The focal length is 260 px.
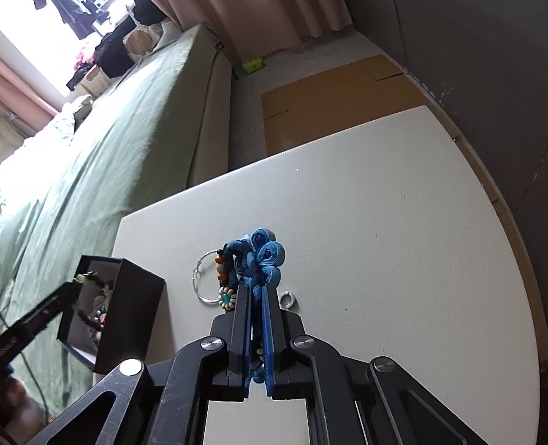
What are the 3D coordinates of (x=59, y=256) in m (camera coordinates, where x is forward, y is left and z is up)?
(0.411, 0.452, -0.073)

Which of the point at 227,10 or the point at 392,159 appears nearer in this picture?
the point at 392,159

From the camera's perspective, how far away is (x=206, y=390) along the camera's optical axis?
6.1 centimetres

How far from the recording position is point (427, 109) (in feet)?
0.718

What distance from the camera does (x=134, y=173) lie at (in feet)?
1.437

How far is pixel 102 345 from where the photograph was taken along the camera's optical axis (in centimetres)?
17.3

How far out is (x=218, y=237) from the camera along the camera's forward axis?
0.838ft

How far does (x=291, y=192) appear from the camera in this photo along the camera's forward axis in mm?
244

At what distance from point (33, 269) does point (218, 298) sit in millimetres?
666

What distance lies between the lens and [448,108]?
0.681 m

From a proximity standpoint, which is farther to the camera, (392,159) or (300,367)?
(392,159)

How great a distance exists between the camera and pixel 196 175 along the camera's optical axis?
64.0cm

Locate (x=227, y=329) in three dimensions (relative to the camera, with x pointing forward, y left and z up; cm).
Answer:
(8.8, 1.6, -3.9)

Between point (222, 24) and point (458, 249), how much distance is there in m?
1.583

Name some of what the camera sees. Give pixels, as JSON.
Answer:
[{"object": "blue knotted bracelet", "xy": [262, 256]}]

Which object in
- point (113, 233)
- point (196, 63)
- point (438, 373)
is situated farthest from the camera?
point (196, 63)

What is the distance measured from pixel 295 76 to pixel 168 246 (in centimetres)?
121.3

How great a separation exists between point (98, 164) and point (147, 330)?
1.782 feet
